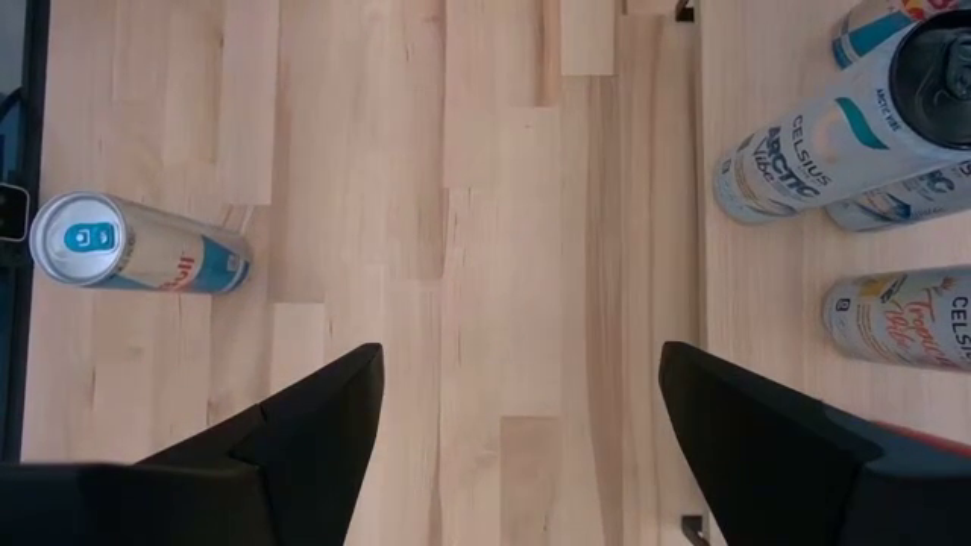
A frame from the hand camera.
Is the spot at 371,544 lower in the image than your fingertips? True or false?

True.

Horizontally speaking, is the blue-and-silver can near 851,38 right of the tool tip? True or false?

True

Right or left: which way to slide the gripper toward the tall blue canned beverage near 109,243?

Left, that's it.

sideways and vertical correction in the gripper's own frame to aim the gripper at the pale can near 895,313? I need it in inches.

The gripper should go 8.5 in to the right and 2.2 in down.

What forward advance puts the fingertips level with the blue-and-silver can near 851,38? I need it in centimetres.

Looks like 25.6 cm.

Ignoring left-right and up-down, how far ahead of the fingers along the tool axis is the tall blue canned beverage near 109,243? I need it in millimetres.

It's 147 mm.

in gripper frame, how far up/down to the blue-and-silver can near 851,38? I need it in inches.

You'd move 3.5 in up.

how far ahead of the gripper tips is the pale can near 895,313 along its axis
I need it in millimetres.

147 mm forward.

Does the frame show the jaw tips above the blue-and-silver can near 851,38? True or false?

False.

